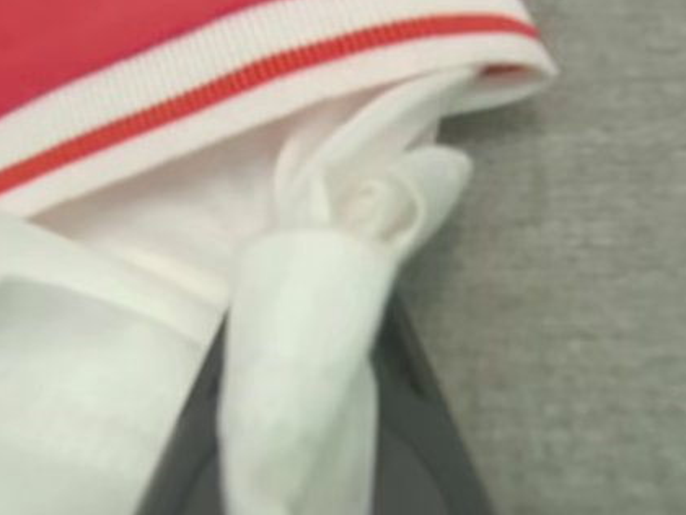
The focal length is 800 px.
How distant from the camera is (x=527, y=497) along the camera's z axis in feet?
0.27

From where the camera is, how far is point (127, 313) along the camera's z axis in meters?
0.09

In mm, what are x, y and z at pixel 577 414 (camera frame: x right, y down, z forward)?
(25, 17, 87)

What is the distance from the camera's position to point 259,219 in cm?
9.9

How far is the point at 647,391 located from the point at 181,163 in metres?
0.06

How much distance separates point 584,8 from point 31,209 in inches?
3.24

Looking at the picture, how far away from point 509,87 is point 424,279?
2.7 cm

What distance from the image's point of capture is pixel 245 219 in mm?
99

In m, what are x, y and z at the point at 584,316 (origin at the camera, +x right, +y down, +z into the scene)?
(0.028, 0.007, 0.092)

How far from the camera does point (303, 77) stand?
96 millimetres

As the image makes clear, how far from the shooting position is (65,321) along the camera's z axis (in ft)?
0.30

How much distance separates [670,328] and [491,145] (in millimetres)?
32

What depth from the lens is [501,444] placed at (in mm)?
86

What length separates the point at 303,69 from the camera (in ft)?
0.32

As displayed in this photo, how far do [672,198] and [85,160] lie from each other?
7.3 cm

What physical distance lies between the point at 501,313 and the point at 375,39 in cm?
3.6

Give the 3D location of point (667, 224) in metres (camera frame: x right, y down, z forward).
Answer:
(0.039, -0.004, 0.097)

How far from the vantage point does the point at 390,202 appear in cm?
9.0
